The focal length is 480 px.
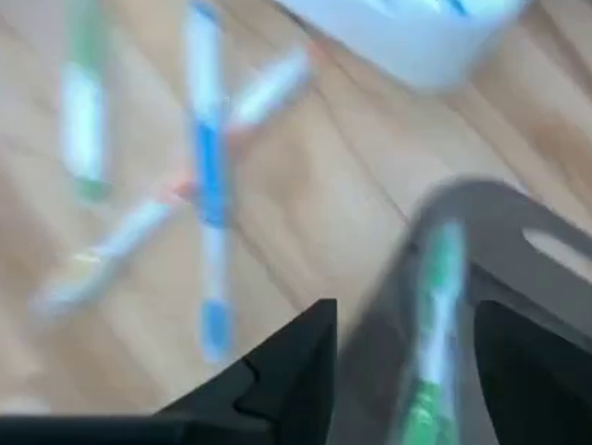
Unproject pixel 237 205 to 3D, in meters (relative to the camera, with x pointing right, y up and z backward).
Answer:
(-0.029, 0.009, -0.253)

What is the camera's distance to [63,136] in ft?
0.884

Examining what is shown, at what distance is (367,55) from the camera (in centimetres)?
25.6

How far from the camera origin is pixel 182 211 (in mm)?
253

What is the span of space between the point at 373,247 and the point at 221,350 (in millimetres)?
89

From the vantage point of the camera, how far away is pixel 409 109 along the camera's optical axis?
0.256 meters

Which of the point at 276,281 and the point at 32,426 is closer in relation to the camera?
the point at 32,426

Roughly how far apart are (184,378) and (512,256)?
172 millimetres

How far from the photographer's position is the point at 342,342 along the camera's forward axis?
0.764ft

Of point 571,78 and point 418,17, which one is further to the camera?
point 571,78

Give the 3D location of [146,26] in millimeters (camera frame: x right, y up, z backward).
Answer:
(-80, 107, -279)

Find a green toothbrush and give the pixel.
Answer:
[434,324]

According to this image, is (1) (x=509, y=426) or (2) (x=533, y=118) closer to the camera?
(1) (x=509, y=426)

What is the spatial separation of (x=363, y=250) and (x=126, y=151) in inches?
5.21

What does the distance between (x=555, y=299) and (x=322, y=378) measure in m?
0.189

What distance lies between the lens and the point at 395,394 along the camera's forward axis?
225mm

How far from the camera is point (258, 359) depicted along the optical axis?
0.248 feet

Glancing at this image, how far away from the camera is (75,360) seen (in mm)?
244
